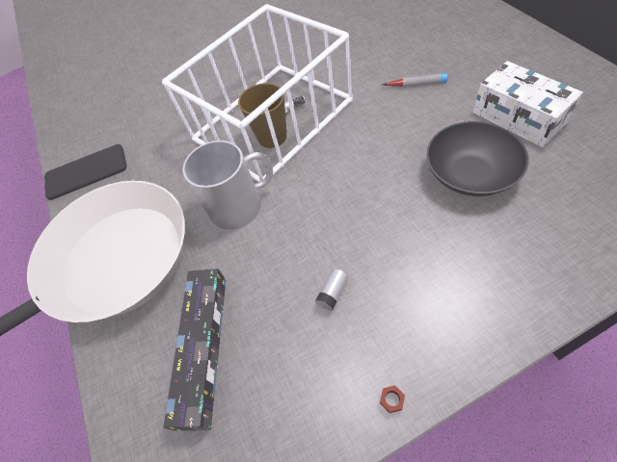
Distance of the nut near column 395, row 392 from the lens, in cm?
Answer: approx. 45.7 centimeters
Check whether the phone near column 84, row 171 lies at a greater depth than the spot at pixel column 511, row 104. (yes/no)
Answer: yes
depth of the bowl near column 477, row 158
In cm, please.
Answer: approx. 62.8 centimeters
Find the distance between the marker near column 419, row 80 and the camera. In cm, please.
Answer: approx. 72.9 centimeters
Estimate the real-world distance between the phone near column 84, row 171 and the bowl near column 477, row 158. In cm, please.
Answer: approx. 68.8 centimeters
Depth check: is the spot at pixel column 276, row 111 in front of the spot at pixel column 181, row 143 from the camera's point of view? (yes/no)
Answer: yes
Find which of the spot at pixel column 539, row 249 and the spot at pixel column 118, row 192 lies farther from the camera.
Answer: the spot at pixel column 118, row 192
